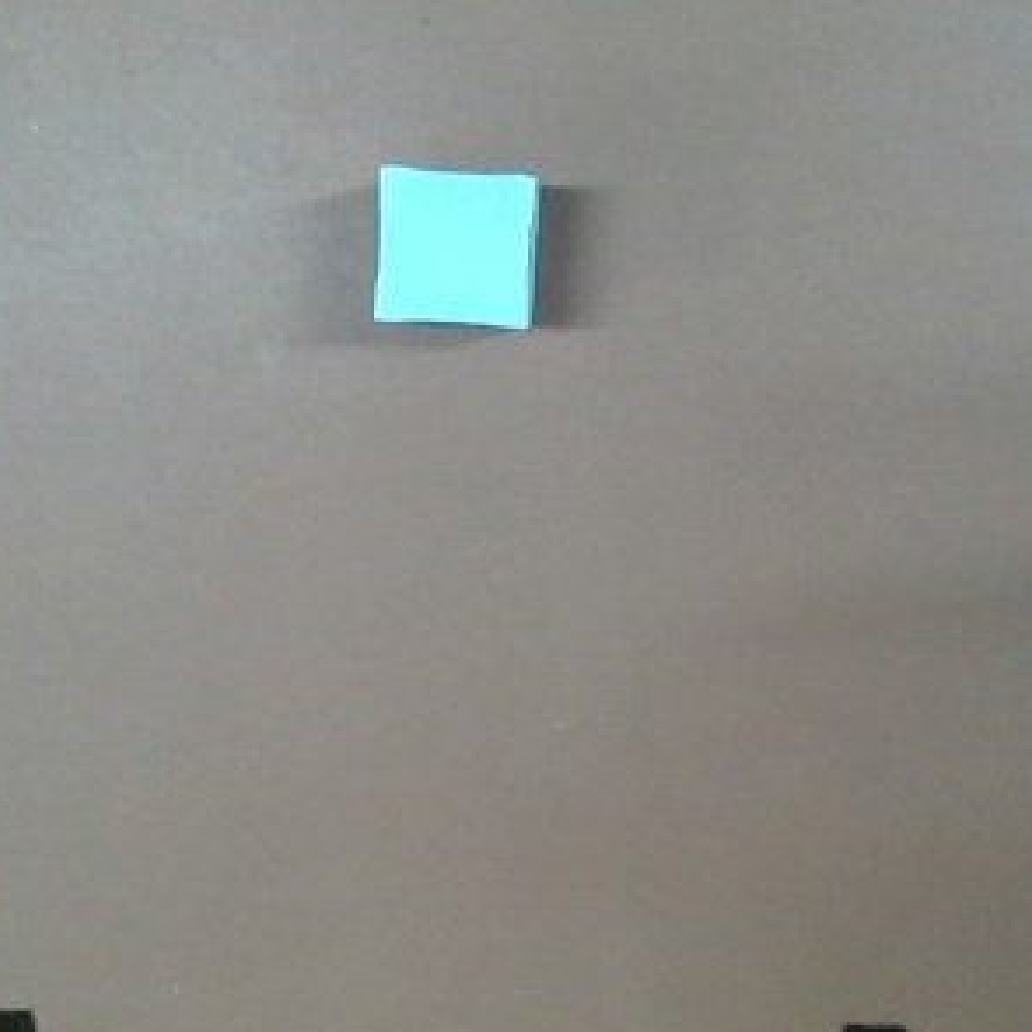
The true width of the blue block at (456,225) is 0.059 metres.
